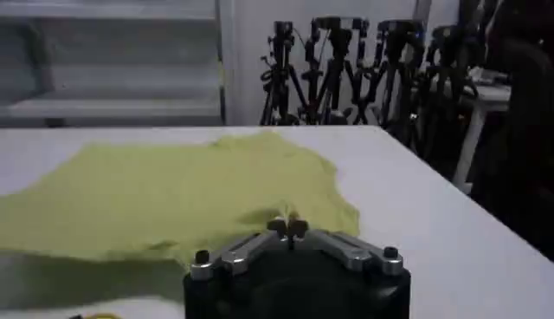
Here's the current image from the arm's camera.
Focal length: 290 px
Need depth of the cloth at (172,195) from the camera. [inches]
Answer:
17 inches
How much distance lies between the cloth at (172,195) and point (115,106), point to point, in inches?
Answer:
37 inches
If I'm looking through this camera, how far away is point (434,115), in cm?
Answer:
134 centimeters
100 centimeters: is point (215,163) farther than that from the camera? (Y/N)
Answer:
N
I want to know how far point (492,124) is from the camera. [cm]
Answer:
138 centimeters
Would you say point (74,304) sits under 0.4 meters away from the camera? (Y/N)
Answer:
Y
